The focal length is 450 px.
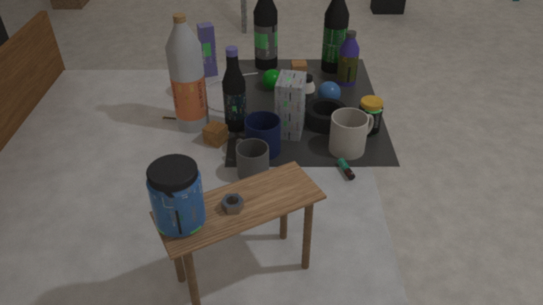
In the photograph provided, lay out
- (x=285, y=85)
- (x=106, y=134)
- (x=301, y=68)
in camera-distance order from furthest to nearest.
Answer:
1. (x=301, y=68)
2. (x=106, y=134)
3. (x=285, y=85)

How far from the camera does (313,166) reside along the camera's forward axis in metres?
1.097

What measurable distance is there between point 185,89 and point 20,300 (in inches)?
22.85

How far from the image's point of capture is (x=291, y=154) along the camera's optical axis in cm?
113.5

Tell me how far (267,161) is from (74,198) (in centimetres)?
44.3

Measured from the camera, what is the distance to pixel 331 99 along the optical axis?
4.098 feet

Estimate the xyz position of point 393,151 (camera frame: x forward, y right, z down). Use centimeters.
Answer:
(114.1, 31.0, -0.2)

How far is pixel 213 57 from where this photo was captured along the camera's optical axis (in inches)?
55.94

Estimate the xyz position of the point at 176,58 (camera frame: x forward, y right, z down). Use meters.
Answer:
(1.074, -0.228, -0.226)

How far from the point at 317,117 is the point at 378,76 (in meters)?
1.818

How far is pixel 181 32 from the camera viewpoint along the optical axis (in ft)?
3.469

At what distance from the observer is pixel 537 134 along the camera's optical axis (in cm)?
236.4

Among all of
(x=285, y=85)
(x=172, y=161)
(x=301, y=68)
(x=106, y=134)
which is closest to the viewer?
(x=172, y=161)

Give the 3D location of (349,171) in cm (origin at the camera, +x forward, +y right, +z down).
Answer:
(105.2, 18.3, 4.5)

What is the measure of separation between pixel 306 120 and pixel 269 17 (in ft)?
1.229

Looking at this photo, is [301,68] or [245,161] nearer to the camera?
[245,161]

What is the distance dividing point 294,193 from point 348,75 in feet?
2.358

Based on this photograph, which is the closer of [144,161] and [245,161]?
[245,161]

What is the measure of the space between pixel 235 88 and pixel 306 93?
225 millimetres

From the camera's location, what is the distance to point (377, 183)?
206.3 cm

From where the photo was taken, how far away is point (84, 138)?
1.192 metres

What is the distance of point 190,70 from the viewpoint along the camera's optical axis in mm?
1097

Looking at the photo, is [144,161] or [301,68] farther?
[301,68]
